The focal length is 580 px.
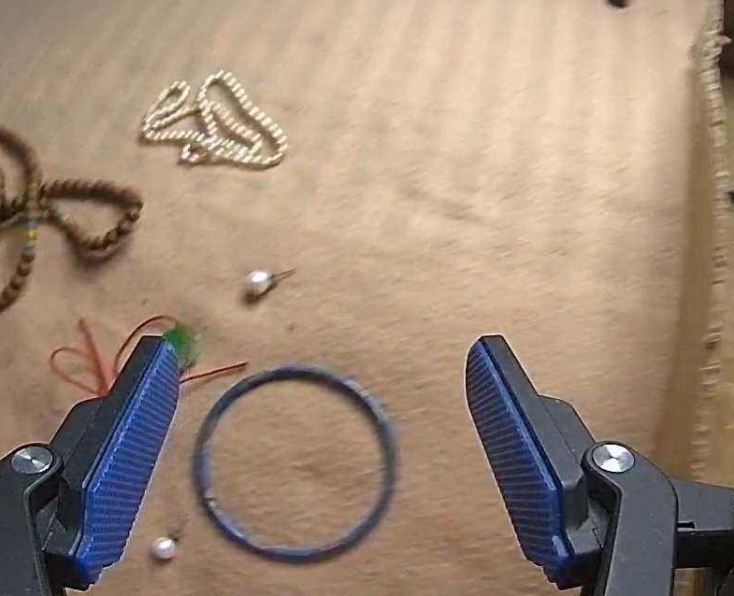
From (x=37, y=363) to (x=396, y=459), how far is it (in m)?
0.152

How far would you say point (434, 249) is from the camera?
220 millimetres

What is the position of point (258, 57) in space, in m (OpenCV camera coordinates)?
(-0.054, -0.120, 0.268)

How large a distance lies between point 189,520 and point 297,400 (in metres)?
0.060

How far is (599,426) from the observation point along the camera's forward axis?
0.621ft

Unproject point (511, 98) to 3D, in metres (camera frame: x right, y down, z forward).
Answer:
(0.067, -0.088, 0.244)

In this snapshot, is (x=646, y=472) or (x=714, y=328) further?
(x=714, y=328)

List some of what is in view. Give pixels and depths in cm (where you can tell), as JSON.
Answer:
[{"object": "open cardboard box", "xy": [718, 137], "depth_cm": 15.5}, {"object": "green charm", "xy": [184, 344]}, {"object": "small pearl earring", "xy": [164, 550], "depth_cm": 18.4}, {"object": "blue bangle", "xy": [295, 461]}]

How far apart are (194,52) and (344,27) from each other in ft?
0.268

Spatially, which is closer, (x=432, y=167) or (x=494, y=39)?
(x=432, y=167)

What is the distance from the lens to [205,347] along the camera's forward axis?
0.701ft

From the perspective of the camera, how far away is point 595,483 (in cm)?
7.9

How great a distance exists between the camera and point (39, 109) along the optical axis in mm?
272

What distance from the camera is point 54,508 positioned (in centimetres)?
7.1

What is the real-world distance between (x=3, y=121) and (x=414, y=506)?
0.293m

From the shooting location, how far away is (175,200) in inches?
9.46

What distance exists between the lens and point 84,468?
0.076 metres

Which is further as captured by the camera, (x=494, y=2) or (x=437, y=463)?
(x=494, y=2)
